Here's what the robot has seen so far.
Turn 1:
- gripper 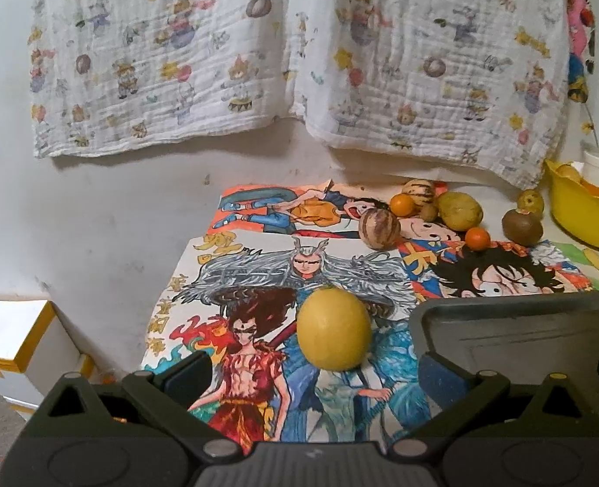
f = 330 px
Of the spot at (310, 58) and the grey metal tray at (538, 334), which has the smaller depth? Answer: the grey metal tray at (538, 334)
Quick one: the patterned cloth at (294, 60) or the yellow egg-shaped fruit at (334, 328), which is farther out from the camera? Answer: the patterned cloth
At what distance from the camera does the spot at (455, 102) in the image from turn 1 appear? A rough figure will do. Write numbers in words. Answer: four hundred eighteen millimetres
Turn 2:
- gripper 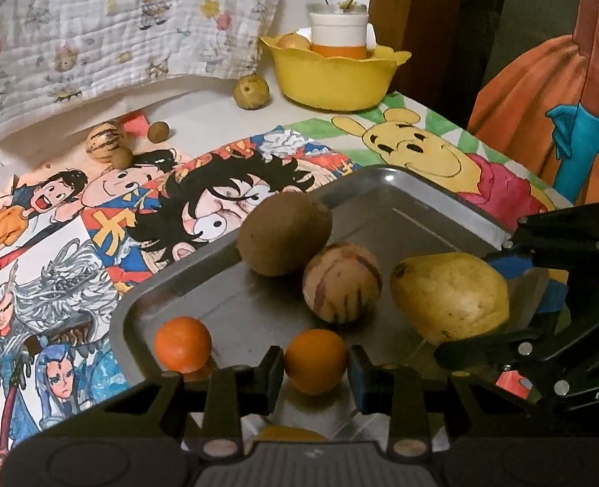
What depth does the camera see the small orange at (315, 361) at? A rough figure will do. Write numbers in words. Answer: one hundred fifty millimetres
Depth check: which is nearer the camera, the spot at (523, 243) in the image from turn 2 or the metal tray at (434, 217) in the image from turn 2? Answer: the spot at (523, 243) in the image from turn 2
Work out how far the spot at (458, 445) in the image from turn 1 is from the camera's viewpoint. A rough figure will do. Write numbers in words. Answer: fifty-one millimetres
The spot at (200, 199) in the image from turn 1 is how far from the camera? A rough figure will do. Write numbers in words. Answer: five hundred thirty-eight millimetres
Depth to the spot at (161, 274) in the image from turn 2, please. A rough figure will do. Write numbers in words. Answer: two hundred ten millimetres
